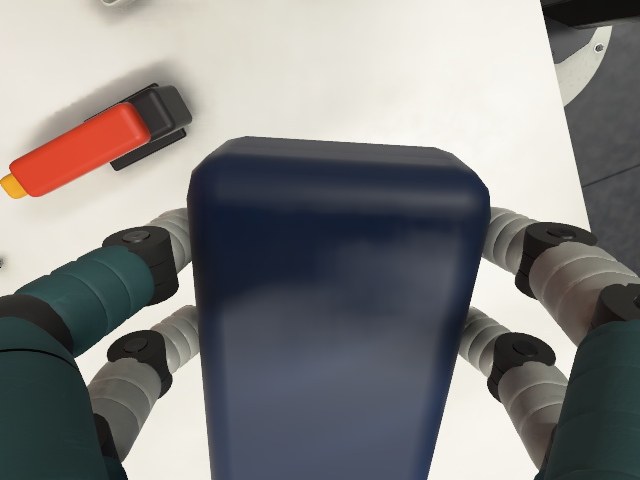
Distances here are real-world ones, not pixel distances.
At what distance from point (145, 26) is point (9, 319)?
493 mm

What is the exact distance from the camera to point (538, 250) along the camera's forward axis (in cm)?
10.0

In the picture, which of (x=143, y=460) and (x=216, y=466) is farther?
(x=143, y=460)

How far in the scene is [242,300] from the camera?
114mm

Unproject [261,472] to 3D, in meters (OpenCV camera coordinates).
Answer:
(-0.021, 0.083, 0.144)

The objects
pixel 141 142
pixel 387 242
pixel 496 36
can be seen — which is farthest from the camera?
pixel 496 36

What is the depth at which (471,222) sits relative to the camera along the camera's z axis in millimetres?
103

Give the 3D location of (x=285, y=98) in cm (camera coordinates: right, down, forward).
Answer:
(-4.2, -17.1, 48.9)

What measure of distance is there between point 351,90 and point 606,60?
3.654ft

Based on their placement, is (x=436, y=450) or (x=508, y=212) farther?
(x=436, y=450)

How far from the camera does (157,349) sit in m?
0.120

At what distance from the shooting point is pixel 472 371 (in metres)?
0.647

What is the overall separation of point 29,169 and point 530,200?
59.6 centimetres

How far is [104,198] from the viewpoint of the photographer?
1.798 ft

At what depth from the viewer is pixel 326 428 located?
0.134 metres

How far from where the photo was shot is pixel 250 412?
0.132 metres

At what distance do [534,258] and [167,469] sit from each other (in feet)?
2.816

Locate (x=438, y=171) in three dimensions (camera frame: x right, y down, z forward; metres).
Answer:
(0.031, -0.018, 0.105)

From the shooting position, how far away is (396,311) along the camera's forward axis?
114 mm

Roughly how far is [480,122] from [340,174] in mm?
452

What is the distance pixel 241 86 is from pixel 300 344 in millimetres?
433

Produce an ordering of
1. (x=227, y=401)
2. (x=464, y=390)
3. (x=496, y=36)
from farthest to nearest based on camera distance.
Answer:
(x=464, y=390), (x=496, y=36), (x=227, y=401)
